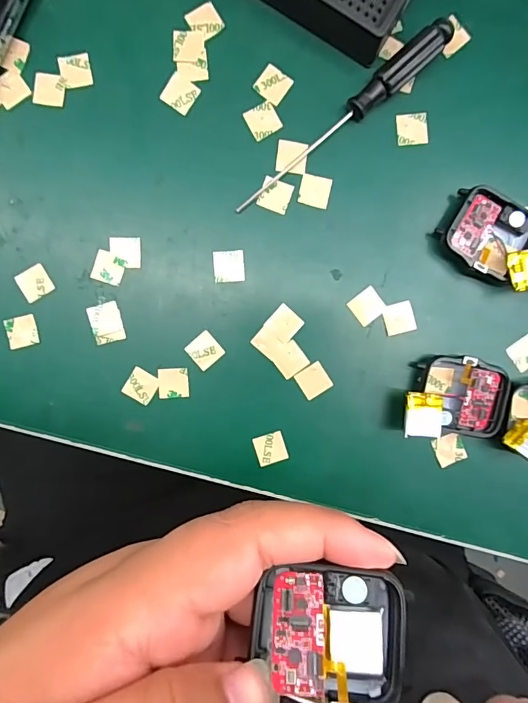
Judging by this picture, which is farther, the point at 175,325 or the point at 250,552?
the point at 175,325

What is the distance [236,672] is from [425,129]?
244mm

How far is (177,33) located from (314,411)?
203 millimetres

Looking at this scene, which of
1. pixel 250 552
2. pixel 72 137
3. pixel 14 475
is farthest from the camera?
pixel 14 475

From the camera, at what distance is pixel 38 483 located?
398mm

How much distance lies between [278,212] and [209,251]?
4.1cm

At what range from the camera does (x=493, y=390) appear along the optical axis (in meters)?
0.23

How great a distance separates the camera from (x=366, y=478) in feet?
0.78

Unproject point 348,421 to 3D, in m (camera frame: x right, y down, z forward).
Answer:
(0.044, 0.037, 0.238)

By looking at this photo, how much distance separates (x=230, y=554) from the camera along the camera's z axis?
0.392ft

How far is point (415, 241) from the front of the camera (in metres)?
0.23

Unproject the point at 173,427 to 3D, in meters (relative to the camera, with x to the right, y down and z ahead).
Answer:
(-0.047, 0.040, 0.236)

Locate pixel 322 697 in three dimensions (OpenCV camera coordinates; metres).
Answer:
(0.016, 0.092, 0.121)

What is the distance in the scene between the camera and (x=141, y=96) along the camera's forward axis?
0.745ft

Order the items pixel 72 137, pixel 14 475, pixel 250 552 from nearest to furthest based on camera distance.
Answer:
1. pixel 250 552
2. pixel 72 137
3. pixel 14 475

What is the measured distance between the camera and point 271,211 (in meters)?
0.23

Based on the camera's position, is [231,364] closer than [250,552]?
No

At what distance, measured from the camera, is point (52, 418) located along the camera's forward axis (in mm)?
234

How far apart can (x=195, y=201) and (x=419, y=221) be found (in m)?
0.12

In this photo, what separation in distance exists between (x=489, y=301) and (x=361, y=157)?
0.326ft

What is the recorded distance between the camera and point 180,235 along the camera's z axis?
0.23m

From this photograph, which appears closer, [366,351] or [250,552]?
[250,552]

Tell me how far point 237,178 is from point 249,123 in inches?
1.09
